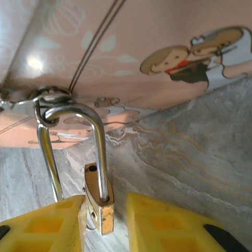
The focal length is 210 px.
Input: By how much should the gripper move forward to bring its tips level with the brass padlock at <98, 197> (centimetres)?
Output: 1.1
